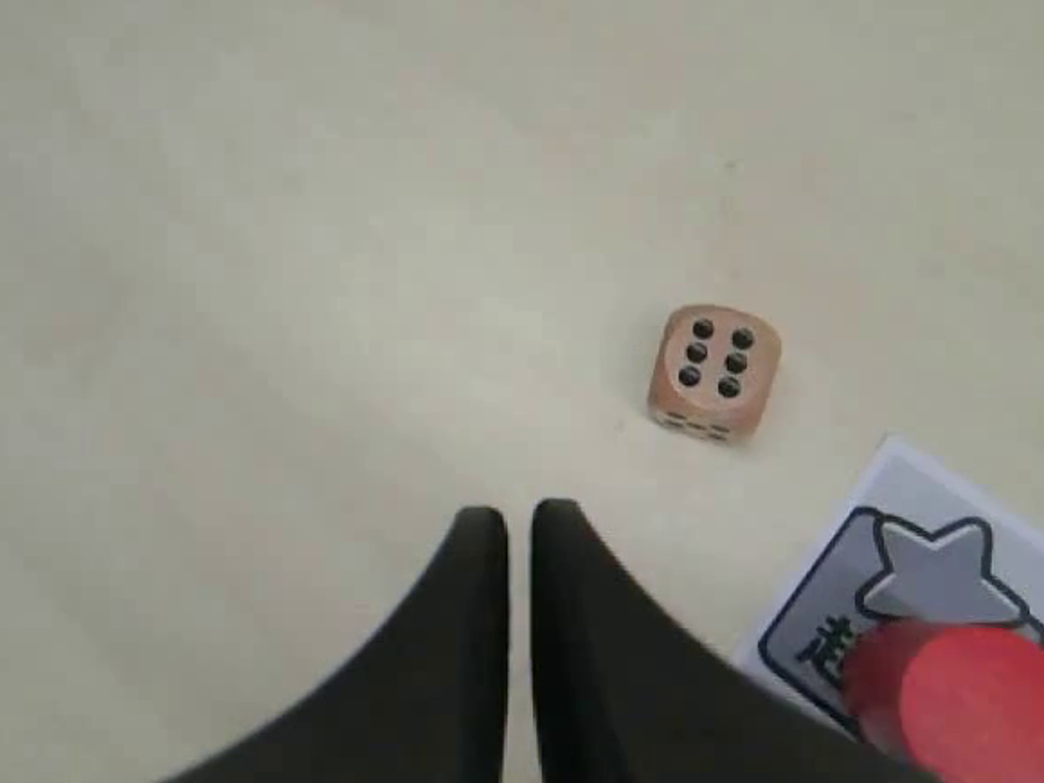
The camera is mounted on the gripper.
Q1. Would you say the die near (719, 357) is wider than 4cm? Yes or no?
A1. no

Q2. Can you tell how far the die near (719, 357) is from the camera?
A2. 0.225m

